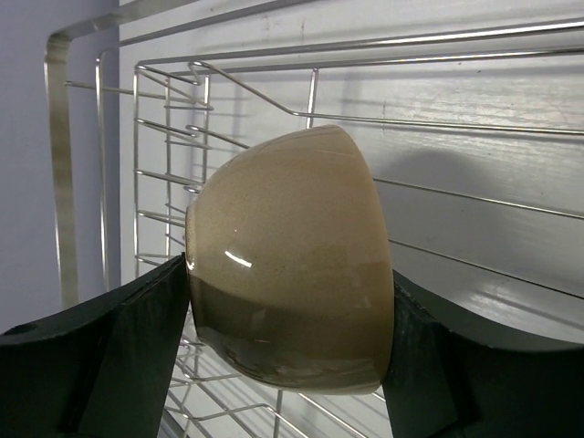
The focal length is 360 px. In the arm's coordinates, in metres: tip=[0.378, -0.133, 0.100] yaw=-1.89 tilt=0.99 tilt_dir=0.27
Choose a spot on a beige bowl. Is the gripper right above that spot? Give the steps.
Beige bowl: at (288, 250)
Where the gripper would land: (380, 238)
Error right in the picture ≈ 0.032 m (measured parallel to the ground, though from here the point appears left of the landing spot)
Error up in the picture ≈ 0.014 m (measured parallel to the ground, though from here the point appears below the landing spot)
Picture right, in the arm's axes = (cos(yaw), sin(yaw)) = (cos(-1.89), sin(-1.89)) = (-0.314, -0.949)
Picture up, in the arm's axes = (-sin(yaw), cos(yaw)) = (0.949, -0.314)
Move = error right × picture right + error up × picture up = 0.032 × (-0.314, -0.949) + 0.014 × (0.949, -0.314) = (0.003, -0.035) m
New position = tip + move = (0.378, -0.133) + (0.003, -0.035) = (0.381, -0.168) m
Length of the move = √(0.003² + (-0.035)²) = 0.035 m
Lined up (within 0.02 m)? 0.035 ≥ 0.02, so no
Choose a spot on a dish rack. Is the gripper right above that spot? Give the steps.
Dish rack: at (193, 116)
Where the gripper would land: (380, 238)
Error right in the picture ≈ -0.198 m
Error up in the picture ≈ 0.097 m
Picture right, in the arm's axes = (cos(yaw), sin(yaw)) = (cos(-1.89), sin(-1.89)) = (-0.314, -0.949)
Picture up, in the arm's axes = (-sin(yaw), cos(yaw)) = (0.949, -0.314)
Move = error right × picture right + error up × picture up = -0.198 × (-0.314, -0.949) + 0.097 × (0.949, -0.314) = (0.154, 0.157) m
New position = tip + move = (0.378, -0.133) + (0.154, 0.157) = (0.532, 0.024) m
Length of the move = √(0.154² + 0.157²) = 0.220 m
Lined up (within 0.02 m)? 0.220 ≥ 0.02, so no
